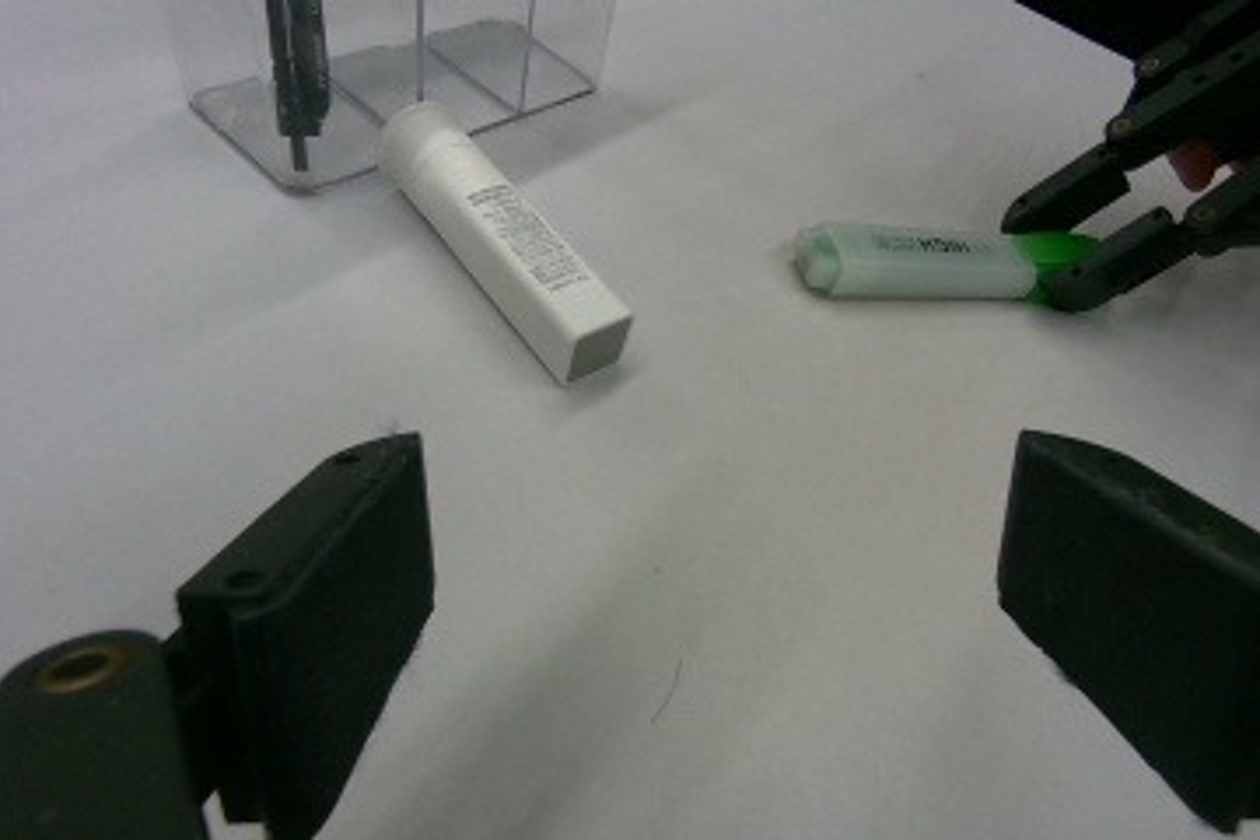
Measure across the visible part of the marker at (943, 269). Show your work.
Actual size: about 2.1 cm
Endpoints: (943, 295), (945, 232)
Size in pixels = sqrt((945 - 943)^2 + (295 - 232)^2) = 63 px
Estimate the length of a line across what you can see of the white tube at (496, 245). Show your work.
Actual size: about 2.2 cm
Endpoints: (469, 268), (533, 215)
Size in pixels = sqrt((533 - 469)^2 + (268 - 215)^2) = 83 px
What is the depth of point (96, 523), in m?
0.145
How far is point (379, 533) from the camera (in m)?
0.082
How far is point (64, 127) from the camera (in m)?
0.209
